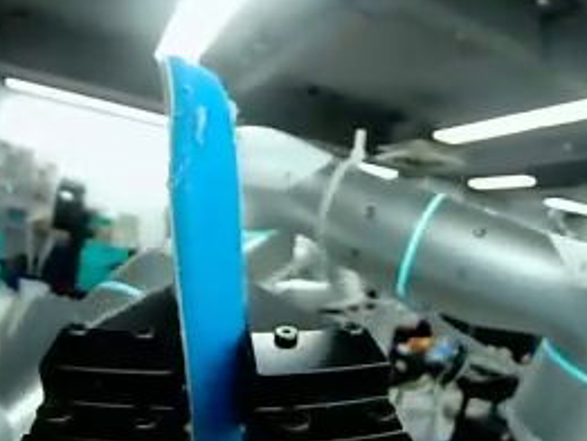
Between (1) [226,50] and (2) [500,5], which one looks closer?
(2) [500,5]

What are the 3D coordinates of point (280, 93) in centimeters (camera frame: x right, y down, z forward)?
(-13.1, -134.1, 493.3)

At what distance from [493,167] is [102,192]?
485.4cm

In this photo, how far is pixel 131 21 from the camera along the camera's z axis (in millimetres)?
3843

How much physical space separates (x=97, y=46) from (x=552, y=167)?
18.885 feet

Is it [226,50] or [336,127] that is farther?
[336,127]

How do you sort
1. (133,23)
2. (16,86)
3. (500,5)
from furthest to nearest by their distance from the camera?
1. (16,86)
2. (133,23)
3. (500,5)

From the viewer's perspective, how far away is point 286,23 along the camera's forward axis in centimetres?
343.3

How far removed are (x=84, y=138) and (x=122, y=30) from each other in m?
1.298

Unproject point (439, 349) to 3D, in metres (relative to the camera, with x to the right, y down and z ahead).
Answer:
(0.730, 0.660, 2.238)

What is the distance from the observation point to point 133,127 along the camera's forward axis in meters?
4.891

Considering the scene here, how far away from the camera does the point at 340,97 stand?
15.787 ft

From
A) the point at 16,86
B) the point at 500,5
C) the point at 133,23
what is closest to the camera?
the point at 500,5

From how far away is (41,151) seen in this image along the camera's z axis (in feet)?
14.785

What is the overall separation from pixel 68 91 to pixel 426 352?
14.091 feet

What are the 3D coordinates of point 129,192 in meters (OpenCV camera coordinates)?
(-1.716, -0.266, 4.806)

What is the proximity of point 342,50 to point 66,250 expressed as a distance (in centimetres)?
300.8

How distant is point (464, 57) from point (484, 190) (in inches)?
118.06

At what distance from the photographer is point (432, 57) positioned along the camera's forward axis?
3.575m

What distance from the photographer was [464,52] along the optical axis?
3373 mm

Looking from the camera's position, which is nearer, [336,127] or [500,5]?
[500,5]

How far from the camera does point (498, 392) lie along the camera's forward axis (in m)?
2.099

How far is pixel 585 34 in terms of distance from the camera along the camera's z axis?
291.2 centimetres
